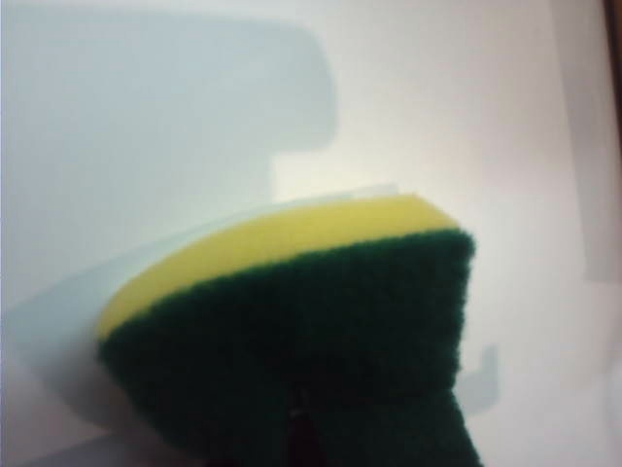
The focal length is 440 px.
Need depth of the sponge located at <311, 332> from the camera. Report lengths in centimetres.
Somewhere near 7.8 centimetres.

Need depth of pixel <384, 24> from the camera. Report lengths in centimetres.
Somewhere near 11.2 centimetres.

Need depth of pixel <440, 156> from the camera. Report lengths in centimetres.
Somewhere near 12.3 centimetres.

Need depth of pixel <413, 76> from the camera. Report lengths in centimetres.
Somewhere near 11.7 centimetres.

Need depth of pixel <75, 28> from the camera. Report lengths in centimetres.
Somewhere near 8.2 centimetres.

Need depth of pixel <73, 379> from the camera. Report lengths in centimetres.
Somewhere near 8.6 centimetres.

